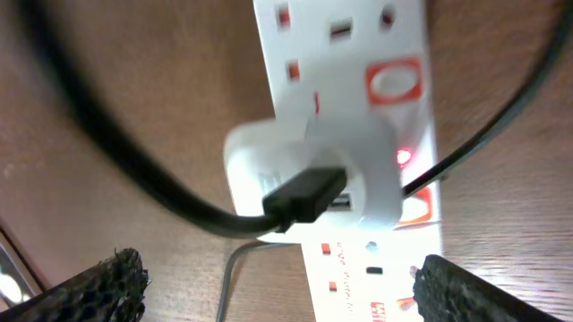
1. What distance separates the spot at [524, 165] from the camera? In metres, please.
0.128 m
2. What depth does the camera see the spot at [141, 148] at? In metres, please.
0.204 m
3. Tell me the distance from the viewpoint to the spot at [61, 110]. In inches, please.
8.8 in
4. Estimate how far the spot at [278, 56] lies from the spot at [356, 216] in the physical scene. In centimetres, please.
7.5 cm
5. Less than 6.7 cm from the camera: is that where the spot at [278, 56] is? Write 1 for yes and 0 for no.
0
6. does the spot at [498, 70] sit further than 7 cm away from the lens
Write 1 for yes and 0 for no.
1
